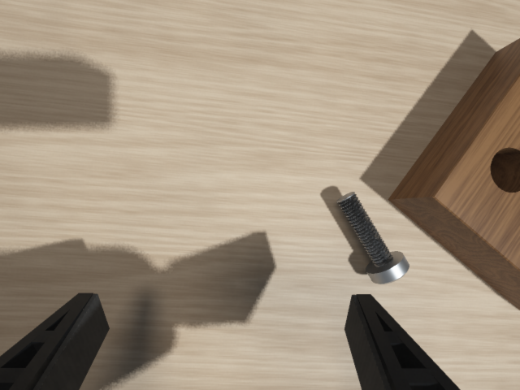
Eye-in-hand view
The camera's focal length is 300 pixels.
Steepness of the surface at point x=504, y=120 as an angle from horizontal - 0°
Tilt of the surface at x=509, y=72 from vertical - 0°
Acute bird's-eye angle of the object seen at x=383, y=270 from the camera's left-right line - 59°
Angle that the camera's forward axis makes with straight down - 8°
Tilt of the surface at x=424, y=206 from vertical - 0°
